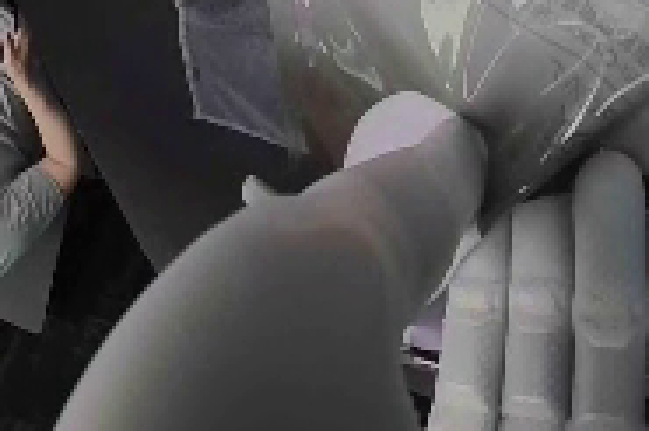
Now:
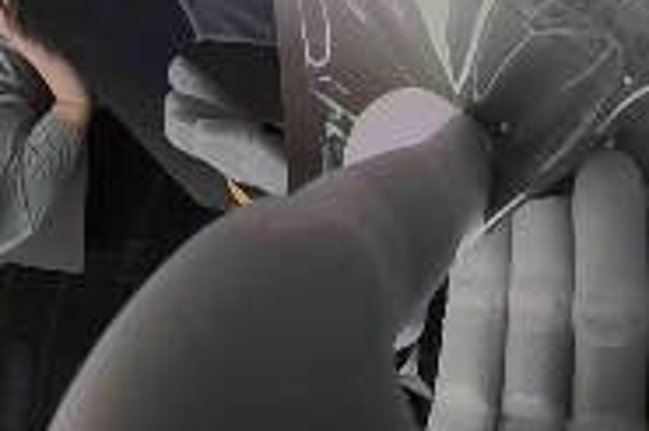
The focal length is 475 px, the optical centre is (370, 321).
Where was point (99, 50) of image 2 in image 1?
[103, 105]
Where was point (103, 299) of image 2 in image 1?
[55, 366]
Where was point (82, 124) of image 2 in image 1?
[67, 186]
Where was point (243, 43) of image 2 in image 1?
[238, 131]
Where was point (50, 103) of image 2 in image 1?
[40, 156]
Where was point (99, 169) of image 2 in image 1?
[75, 235]
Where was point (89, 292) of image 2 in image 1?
[41, 355]
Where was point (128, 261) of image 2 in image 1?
[86, 335]
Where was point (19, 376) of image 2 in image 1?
out of view
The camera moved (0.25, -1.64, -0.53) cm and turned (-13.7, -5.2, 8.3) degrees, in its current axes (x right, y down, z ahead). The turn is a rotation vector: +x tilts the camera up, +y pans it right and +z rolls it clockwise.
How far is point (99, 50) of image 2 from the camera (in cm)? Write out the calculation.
In image 1: (103, 105)
Lens distortion: too large to triangulate
Depth ≈ 36.3 cm
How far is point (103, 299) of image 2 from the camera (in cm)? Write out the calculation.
In image 1: (55, 366)
Lens distortion: too large to triangulate
Depth ≈ 143.1 cm
